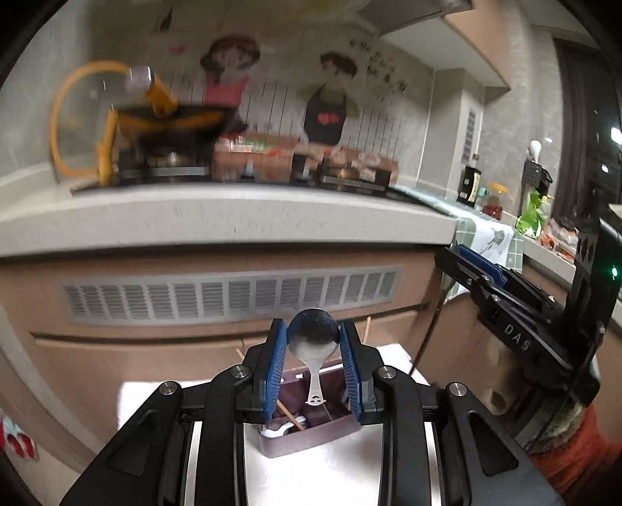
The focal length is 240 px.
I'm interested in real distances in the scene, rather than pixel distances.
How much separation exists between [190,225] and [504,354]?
102.6 cm

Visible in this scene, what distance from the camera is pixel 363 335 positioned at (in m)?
0.47

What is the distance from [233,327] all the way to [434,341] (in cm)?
60.5

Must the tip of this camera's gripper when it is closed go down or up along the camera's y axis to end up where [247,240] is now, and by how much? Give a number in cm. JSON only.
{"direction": "up", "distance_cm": 6.1}

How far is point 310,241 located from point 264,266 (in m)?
0.07

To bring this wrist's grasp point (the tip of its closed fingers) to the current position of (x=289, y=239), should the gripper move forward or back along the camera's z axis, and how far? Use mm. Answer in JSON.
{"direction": "forward", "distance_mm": 154}

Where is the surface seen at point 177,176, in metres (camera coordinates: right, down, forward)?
(-0.269, -0.174, 0.403)

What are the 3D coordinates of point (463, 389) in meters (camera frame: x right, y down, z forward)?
(0.052, 0.043, 0.062)

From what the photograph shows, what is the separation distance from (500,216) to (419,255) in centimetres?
73.3

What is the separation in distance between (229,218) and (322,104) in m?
0.75

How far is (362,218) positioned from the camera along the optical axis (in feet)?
1.02

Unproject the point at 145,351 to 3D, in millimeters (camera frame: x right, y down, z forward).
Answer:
(-267, 141, 297)

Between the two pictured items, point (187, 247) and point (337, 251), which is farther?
point (337, 251)

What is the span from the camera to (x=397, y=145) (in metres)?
0.94

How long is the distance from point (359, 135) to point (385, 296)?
0.71 m

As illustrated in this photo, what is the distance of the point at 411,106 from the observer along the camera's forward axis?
0.86 meters

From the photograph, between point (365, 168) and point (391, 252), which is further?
point (365, 168)

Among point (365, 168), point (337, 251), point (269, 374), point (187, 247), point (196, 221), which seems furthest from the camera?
point (365, 168)

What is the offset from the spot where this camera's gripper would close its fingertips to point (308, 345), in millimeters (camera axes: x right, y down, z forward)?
(-2, 7, -11)

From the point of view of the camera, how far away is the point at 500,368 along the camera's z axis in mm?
645

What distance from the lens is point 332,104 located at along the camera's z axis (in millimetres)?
755

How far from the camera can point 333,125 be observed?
799mm

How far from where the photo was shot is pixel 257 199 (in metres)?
0.25

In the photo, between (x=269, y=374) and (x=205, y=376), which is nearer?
(x=269, y=374)

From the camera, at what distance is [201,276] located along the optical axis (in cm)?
28.5

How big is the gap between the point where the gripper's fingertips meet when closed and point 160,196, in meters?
0.20

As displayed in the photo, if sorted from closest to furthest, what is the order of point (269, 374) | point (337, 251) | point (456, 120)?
point (269, 374), point (337, 251), point (456, 120)
